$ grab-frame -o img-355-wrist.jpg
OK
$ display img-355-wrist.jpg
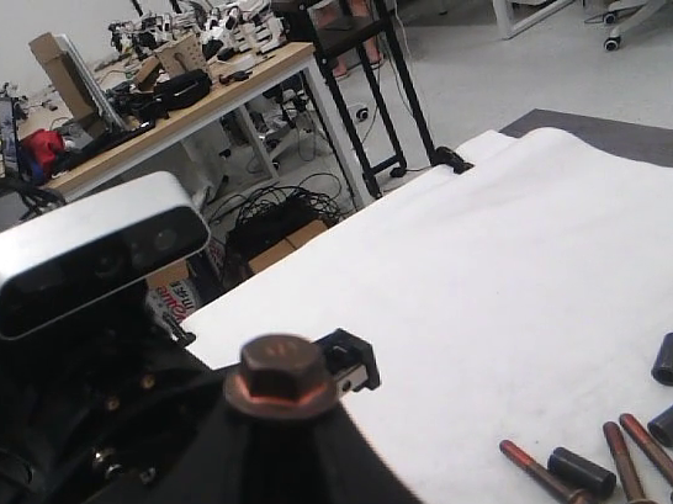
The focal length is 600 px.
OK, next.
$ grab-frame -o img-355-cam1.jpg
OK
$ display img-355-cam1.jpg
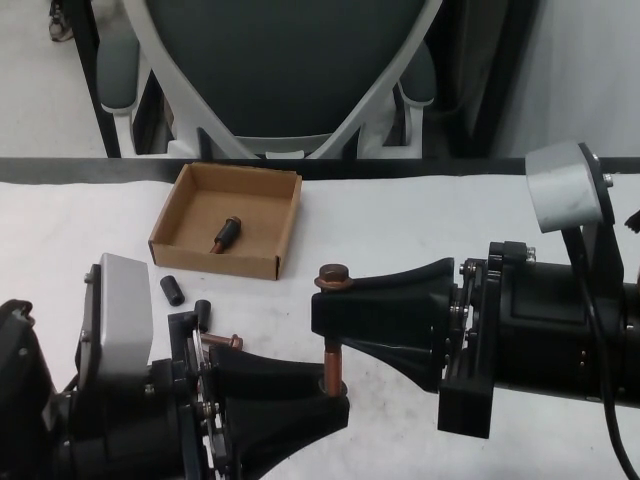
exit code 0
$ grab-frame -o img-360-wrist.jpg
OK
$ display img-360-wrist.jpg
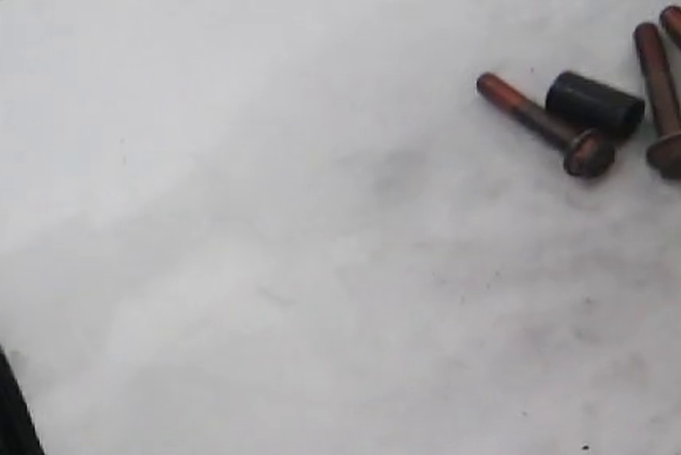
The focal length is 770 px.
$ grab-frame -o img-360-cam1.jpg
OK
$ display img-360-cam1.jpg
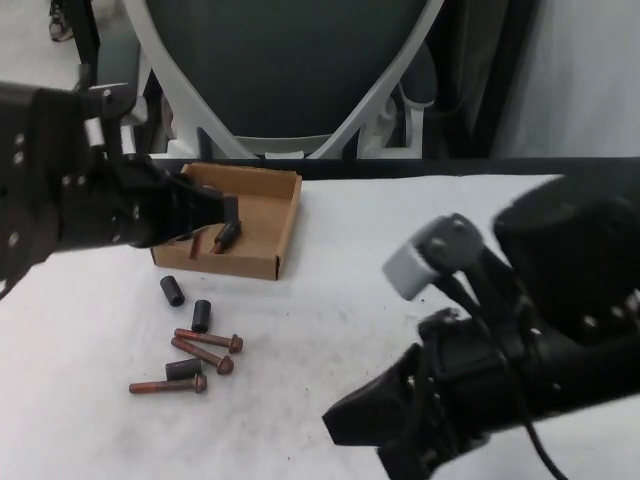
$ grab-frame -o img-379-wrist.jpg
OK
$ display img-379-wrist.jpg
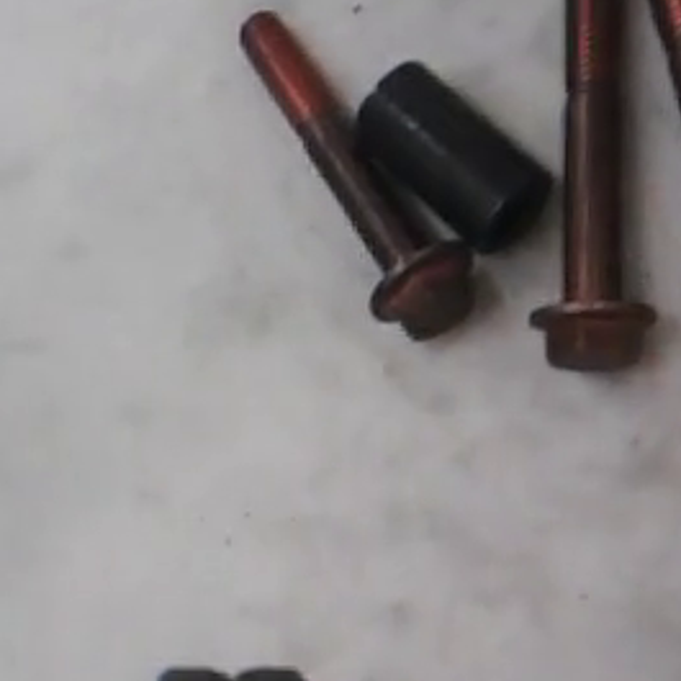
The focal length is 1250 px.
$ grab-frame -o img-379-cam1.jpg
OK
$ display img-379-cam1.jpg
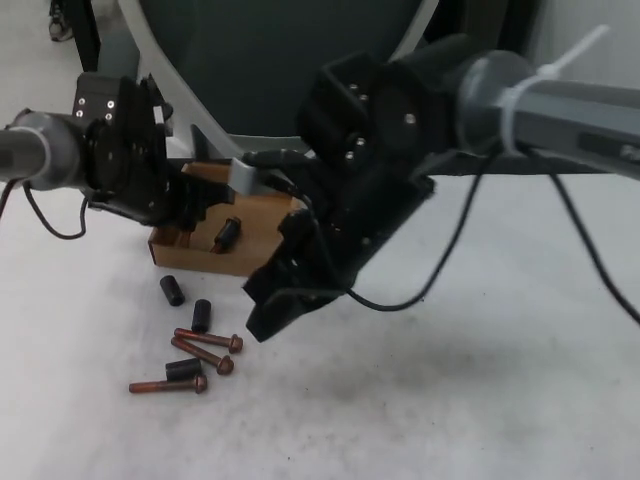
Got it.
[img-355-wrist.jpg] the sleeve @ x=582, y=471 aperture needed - 0.018 metres
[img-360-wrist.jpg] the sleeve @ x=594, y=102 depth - 0.304 metres
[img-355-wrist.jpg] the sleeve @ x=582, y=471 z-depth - 0.359 metres
